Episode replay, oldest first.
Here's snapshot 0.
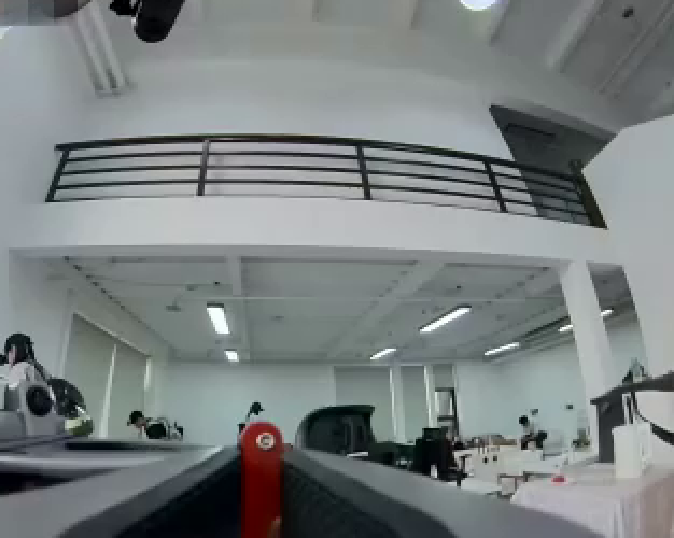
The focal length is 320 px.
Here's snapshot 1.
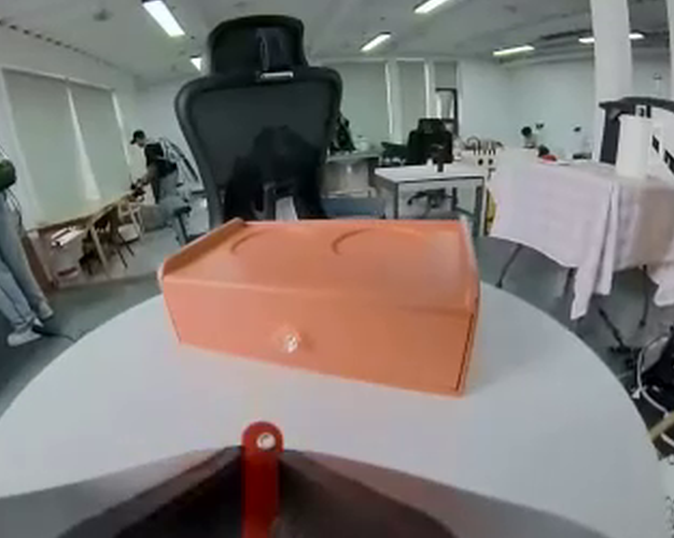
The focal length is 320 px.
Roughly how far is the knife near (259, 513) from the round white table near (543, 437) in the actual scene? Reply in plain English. The round white table near (543, 437) lies at a distance from the knife near (259, 513) of about 0.6 feet.
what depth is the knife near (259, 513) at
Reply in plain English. The knife near (259, 513) appears at a camera distance of 0.3 feet.
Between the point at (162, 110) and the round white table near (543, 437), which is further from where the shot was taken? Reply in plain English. In this photo, of the round white table near (543, 437) and the point at (162, 110), the more distant one is the point at (162, 110).
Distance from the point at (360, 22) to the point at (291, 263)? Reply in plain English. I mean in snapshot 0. The Euclidean distance from the point at (291, 263) to the point at (360, 22) measures 10.2 feet.
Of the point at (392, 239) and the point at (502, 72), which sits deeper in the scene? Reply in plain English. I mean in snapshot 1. When the point at (392, 239) and the point at (502, 72) are compared by camera distance, the farther is the point at (502, 72).
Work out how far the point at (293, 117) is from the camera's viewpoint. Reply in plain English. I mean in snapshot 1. The camera sees the point at (293, 117) at a depth of 3.0 feet.
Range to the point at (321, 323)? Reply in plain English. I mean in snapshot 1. Seen from the camera, the point at (321, 323) lies at a depth of 0.7 feet.
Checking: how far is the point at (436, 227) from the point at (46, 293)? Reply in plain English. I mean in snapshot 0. As the crow flies, the point at (436, 227) to the point at (46, 293) is 11.7 feet.
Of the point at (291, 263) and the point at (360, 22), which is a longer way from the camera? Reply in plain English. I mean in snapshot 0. Between the point at (291, 263) and the point at (360, 22), the one lying at greater depth is the point at (360, 22).
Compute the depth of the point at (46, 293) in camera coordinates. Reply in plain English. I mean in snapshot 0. Looking through the camera, the point at (46, 293) is about 7.5 feet away.
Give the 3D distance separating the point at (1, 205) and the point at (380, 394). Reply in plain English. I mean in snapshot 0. The 3D distance between the point at (1, 205) and the point at (380, 394) comes to 18.8 feet.
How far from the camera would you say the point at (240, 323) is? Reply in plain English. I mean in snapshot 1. The camera is separated from the point at (240, 323) by 0.8 feet.
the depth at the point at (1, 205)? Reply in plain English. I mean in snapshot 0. Looking through the camera, the point at (1, 205) is about 5.4 feet away.
